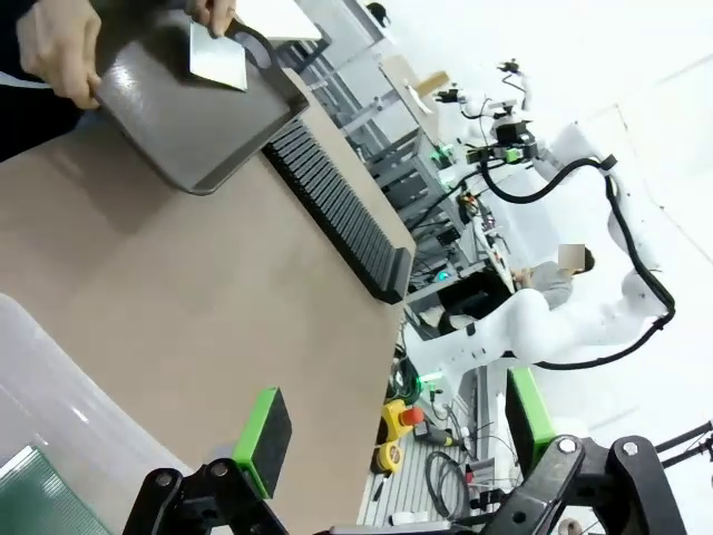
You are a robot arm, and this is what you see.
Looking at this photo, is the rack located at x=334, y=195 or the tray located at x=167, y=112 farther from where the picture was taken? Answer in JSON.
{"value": "rack"}
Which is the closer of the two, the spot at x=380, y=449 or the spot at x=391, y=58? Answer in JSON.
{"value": "spot at x=380, y=449"}
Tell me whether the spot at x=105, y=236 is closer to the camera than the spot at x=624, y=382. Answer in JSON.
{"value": true}
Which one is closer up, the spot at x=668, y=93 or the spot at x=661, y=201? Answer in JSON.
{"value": "spot at x=668, y=93"}
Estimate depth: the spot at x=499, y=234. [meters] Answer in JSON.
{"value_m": 2.58}
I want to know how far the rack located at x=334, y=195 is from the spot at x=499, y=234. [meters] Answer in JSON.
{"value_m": 2.06}
